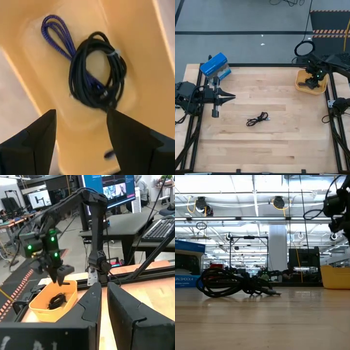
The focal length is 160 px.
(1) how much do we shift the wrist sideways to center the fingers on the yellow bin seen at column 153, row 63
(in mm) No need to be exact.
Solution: 83mm to the right
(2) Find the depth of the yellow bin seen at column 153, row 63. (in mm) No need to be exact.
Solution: Approximately 164mm
